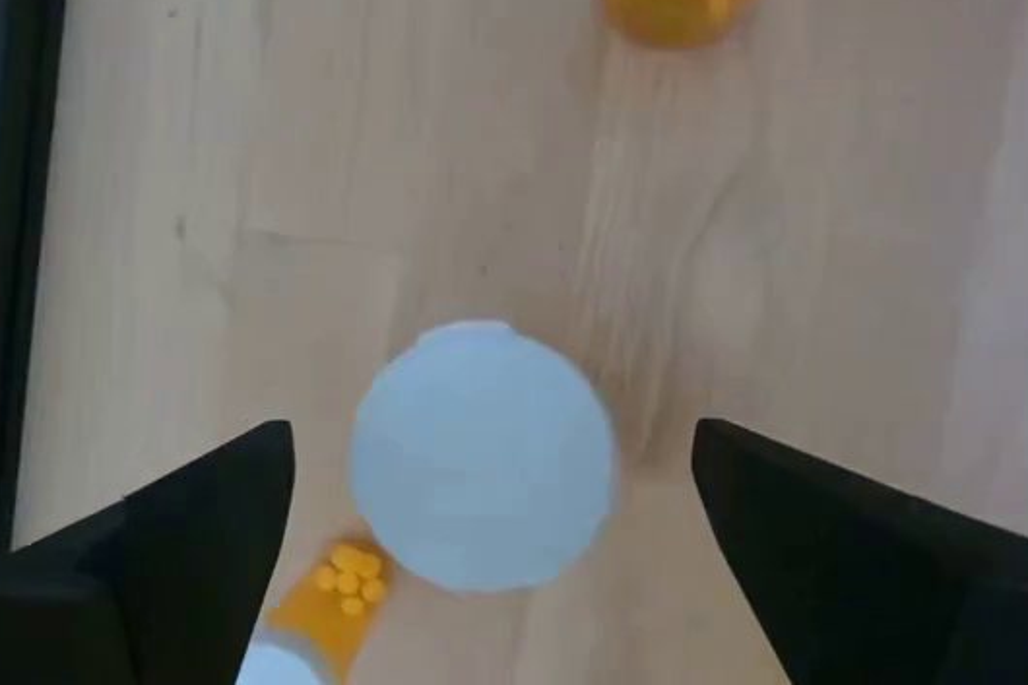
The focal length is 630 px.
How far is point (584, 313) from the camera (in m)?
0.163
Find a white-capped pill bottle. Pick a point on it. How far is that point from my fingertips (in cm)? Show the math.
Where the fingertips would meet: pixel (498, 452), depth ~ 11.0 cm
White-capped pill bottle: pixel (483, 480), depth ~ 10.2 cm
Ahead = object depth - fingertip depth = 10.2 - 11.0 = -0.8 cm
Right of the fingertips ~ -0.3 cm
Down from the fingertips ~ 0.3 cm
Straight-line distance = sqrt(ahead**2 + right**2 + down**2) = sqrt((-0.8)**2 + (-0.3)**2 + 0.3**2) = 0.9 cm
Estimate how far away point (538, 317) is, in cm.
16.5
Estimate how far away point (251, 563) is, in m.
0.089
